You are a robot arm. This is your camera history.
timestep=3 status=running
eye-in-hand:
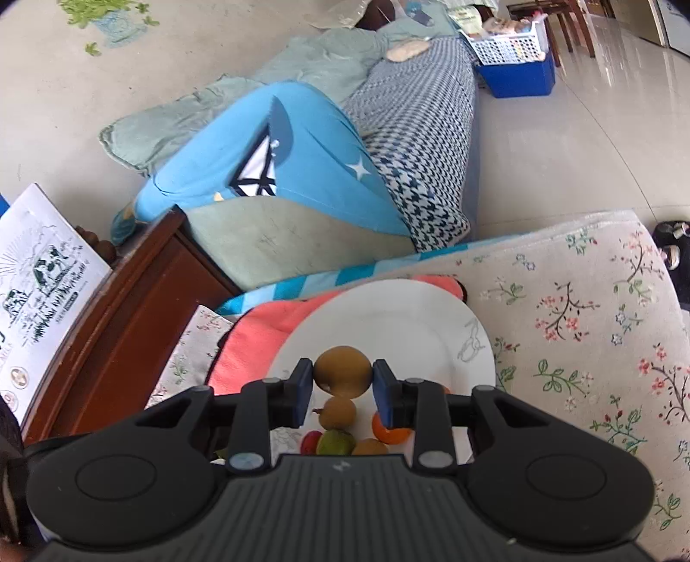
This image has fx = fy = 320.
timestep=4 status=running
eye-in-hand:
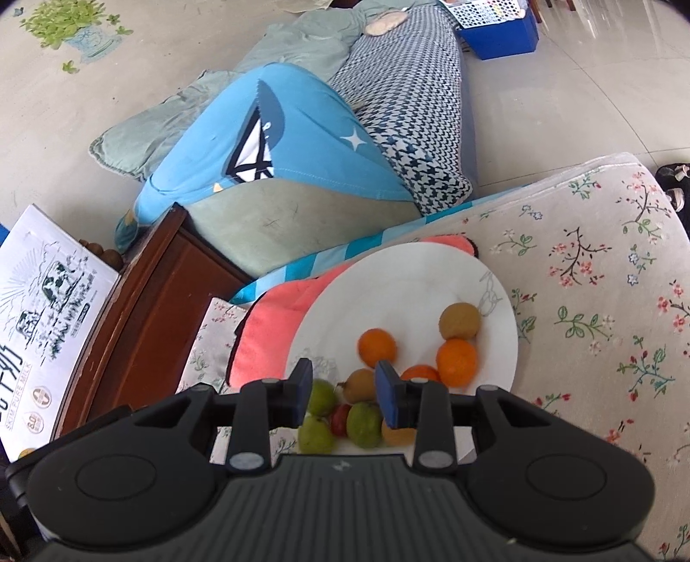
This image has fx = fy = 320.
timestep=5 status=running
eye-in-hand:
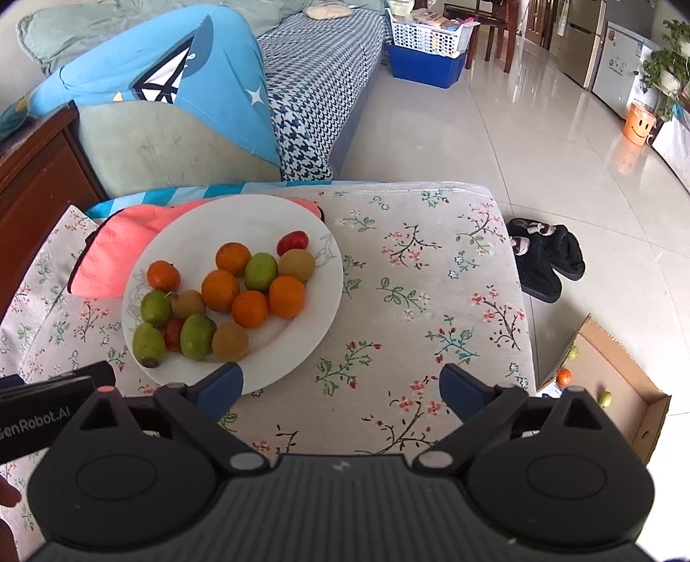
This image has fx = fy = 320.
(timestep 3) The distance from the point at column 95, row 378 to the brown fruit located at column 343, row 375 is 388 mm.
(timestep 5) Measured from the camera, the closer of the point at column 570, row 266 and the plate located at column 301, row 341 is the plate located at column 301, row 341.
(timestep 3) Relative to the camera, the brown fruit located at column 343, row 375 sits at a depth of 130 mm.
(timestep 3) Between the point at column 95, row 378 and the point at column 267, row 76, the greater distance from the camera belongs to the point at column 267, row 76.
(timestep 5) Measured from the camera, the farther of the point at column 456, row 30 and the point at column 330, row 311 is the point at column 456, row 30.
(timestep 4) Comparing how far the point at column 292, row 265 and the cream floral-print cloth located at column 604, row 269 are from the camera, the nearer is the cream floral-print cloth located at column 604, row 269.
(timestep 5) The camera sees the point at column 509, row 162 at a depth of 952 mm.
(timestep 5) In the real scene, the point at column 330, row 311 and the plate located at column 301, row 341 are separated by 31 mm, point to point.
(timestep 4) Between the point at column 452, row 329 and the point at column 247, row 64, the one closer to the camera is the point at column 452, row 329.
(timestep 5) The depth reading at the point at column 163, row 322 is 232 mm.
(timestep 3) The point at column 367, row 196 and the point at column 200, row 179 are 222 mm apart.
